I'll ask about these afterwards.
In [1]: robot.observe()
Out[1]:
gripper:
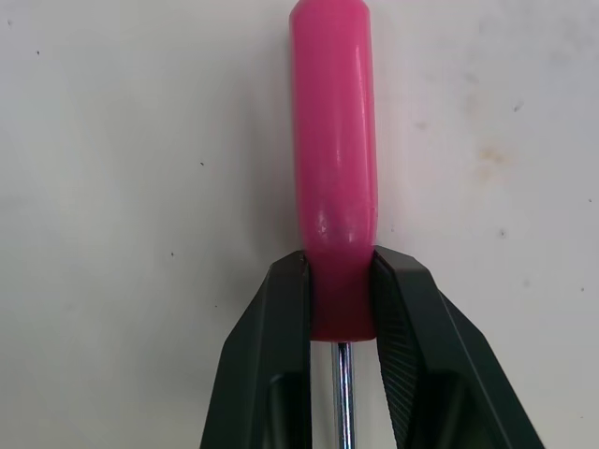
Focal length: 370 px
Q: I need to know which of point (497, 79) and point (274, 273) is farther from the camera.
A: The more distant is point (497, 79).
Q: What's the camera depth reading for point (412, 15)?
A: 10.6 cm, roughly.
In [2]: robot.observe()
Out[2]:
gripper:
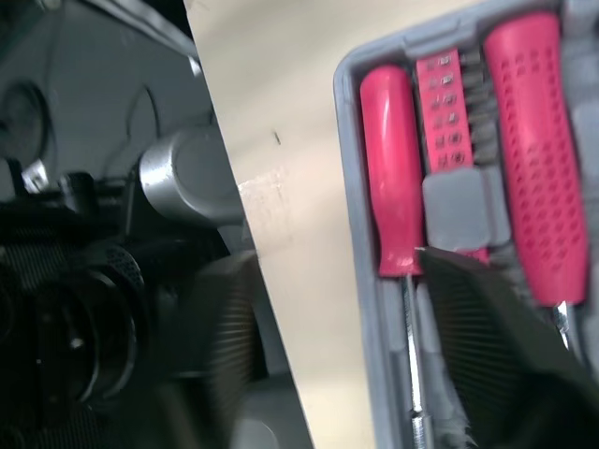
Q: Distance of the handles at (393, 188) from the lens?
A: About 15.5 cm from the camera.
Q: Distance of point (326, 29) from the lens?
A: Depth: 19.4 cm.
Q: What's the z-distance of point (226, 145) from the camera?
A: About 22.3 cm.
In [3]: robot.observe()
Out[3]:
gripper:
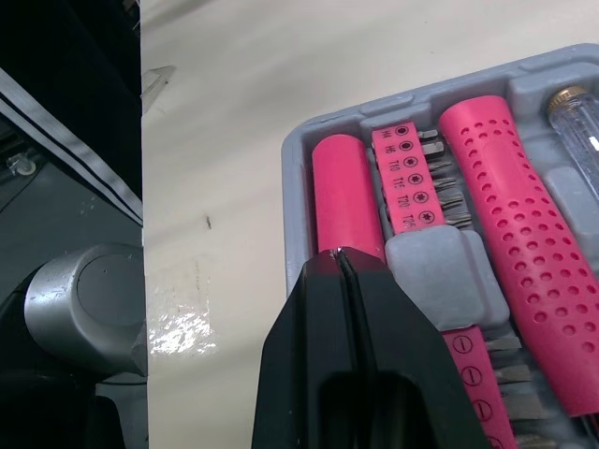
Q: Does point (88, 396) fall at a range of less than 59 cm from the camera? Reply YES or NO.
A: YES.
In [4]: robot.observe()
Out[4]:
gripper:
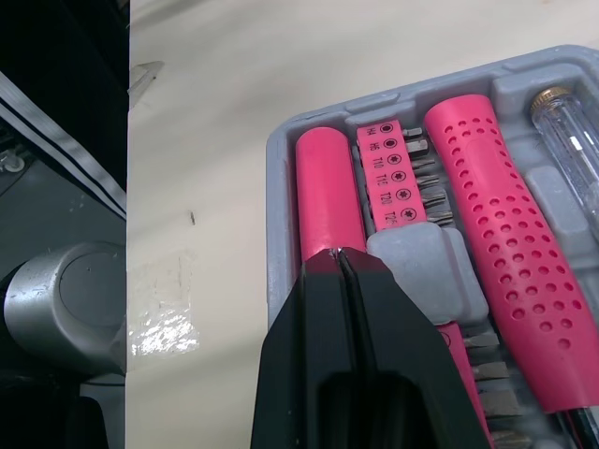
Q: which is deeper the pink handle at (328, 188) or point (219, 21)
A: Point (219, 21) lies farther out.
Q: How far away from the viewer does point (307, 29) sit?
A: Depth: 21.4 cm.
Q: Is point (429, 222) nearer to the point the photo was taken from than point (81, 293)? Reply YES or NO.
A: YES.
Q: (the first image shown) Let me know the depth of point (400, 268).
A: Somewhere near 7.7 cm.
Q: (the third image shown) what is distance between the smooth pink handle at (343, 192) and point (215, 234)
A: That's roughly 6.9 cm.
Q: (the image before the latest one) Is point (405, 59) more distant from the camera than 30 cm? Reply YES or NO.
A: NO.
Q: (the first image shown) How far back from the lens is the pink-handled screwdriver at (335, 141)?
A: Estimated at 8.6 cm.
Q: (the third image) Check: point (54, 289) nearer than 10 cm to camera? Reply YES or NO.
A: NO.
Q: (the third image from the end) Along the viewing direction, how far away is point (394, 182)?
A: 15.4 cm or so.
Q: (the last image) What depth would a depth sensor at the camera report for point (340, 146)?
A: About 13.3 cm.
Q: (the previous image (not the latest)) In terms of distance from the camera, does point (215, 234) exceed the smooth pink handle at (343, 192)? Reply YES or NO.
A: YES.
